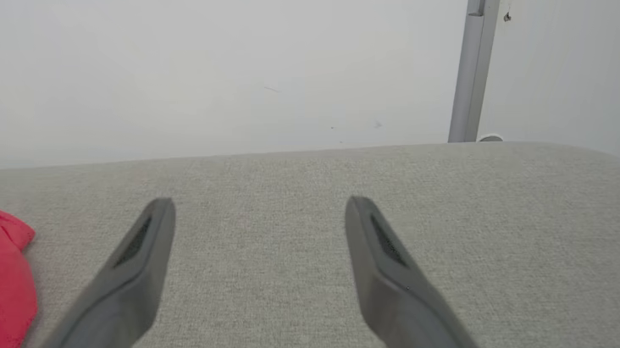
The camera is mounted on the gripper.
Point (125, 72) appears at a camera distance of 54.0cm.
The estimated distance from point (394, 69) to point (562, 58) is 27.3cm.
Straight-line distance, point (173, 7) to point (512, 301): 47.3cm.
Comparing point (173, 7) and point (512, 301), the smaller distance from the camera belongs to point (512, 301).
The camera sees point (394, 69) at a depth of 59.0cm.
The 3D distance between point (125, 72) and point (415, 326) comes to 55.9cm.
